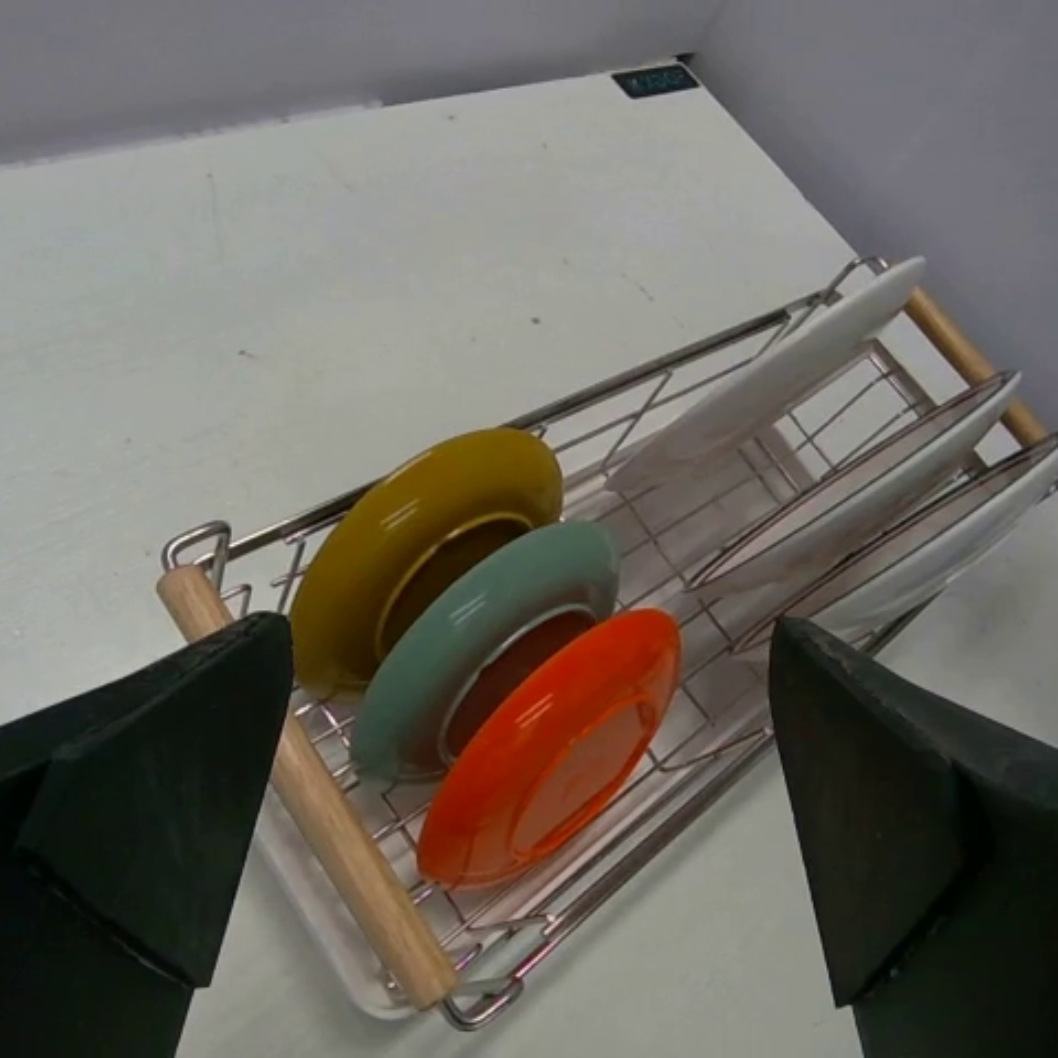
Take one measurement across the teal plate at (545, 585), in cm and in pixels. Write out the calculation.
Real span ≈ 13.6 cm
Edges: (358, 764), (603, 529)
Span in the image = √((603 − 358)² + (764 − 529)²) = 339 px
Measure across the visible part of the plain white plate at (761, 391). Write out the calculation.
Real span ≈ 18.6 cm
Edges: (634, 490), (924, 266)
Span in the image = √((924 − 634)² + (490 − 266)²) = 366 px
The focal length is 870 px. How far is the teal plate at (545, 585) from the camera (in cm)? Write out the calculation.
Distance = focal length × real span ÷ span in the image = 870 × 13.6 ÷ 339 = 34.9 cm
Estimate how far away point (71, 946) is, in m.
0.084
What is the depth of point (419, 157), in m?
0.652
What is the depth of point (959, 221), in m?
0.808
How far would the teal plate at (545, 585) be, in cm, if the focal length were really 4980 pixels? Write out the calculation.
Distance = focal length × real span ÷ span in the image = 4980 × 13.6 ÷ 339 = 199.8 cm
